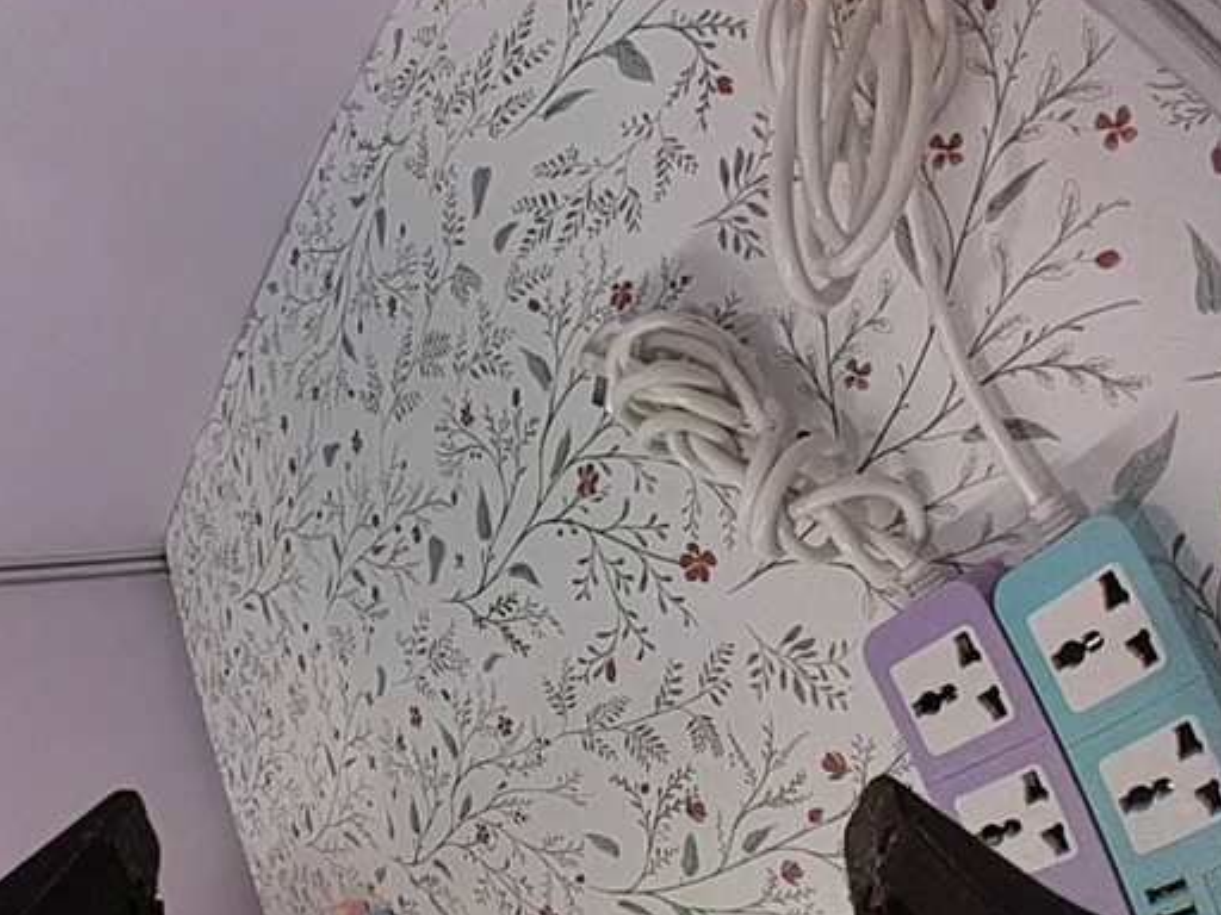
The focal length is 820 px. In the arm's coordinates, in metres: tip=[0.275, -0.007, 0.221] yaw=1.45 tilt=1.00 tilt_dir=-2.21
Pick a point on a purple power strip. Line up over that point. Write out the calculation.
Purple power strip: pixel (947, 673)
Going straight down, the gripper lands at: (1007, 594)
Error right in the picture ≈ -0.018 m
Error up in the picture ≈ -0.026 m
Picture right, in the arm's axes = (cos(yaw), sin(yaw)) = (cos(1.45), sin(1.45)) = (0.121, 0.993)
Picture up, in the arm's axes = (-sin(yaw), cos(yaw)) = (-0.993, 0.121)
Move = error right × picture right + error up × picture up = -0.018 × (0.121, 0.993) + (-0.026) × (-0.993, 0.121) = (0.024, -0.021) m
New position = tip + move = (0.275, -0.007) + (0.024, -0.021) = (0.299, -0.028) m
Distance to move = √(0.024² + (-0.021)²) = 0.032 m
Lined up before moving (within 0.02 m)? 0.032 ≥ 0.02, so no
